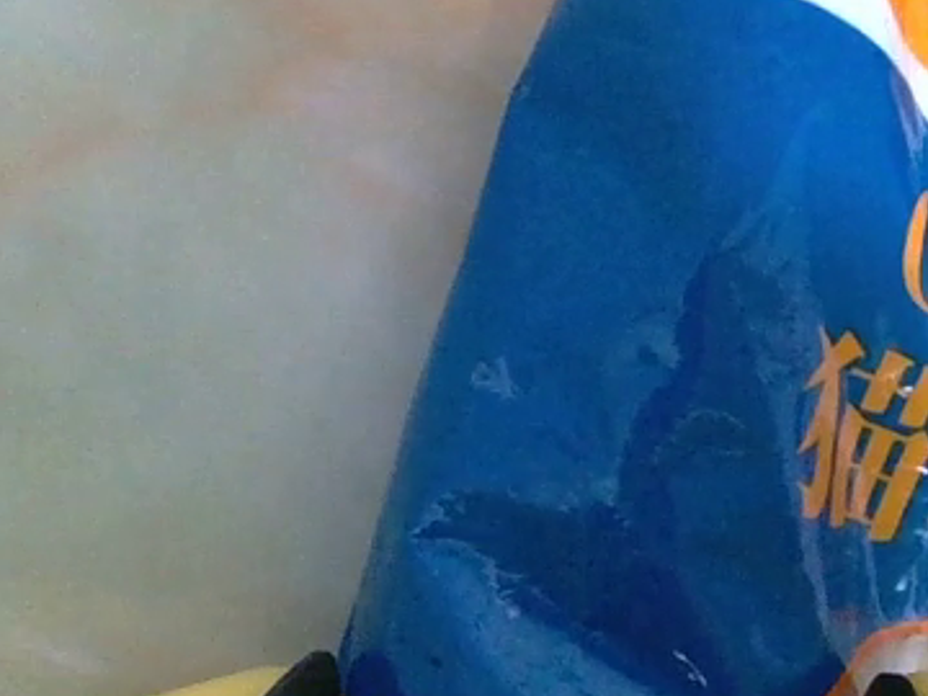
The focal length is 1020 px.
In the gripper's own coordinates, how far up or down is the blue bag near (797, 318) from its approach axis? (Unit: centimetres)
Offset is 3.4 centimetres up.
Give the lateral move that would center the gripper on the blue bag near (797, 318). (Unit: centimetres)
It comes to 1.5 centimetres to the right.
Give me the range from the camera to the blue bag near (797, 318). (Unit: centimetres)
8.2 centimetres from the camera.
